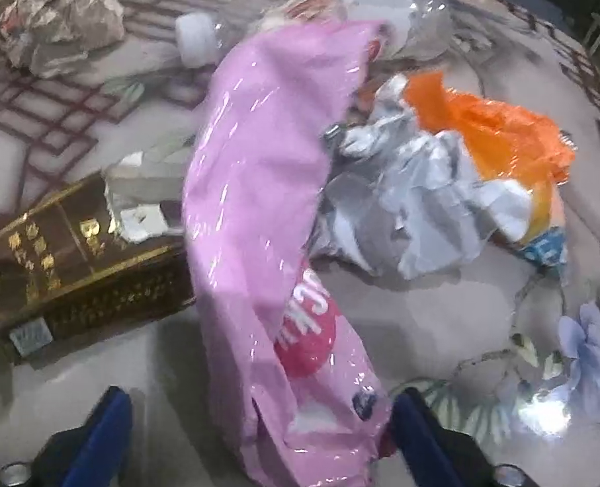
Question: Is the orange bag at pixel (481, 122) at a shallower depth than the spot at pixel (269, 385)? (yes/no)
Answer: no

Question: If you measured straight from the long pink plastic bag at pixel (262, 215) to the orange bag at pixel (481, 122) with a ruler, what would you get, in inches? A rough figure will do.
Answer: 4 inches

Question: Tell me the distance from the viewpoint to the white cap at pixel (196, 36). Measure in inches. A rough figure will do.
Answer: 8 inches

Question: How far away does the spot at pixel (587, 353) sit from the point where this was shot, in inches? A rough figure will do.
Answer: 7 inches

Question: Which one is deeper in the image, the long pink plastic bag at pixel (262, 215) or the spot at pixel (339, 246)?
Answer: the spot at pixel (339, 246)

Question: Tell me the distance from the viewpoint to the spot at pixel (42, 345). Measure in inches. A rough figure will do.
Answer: 4 inches

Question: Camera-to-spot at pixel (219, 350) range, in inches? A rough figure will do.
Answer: 4 inches

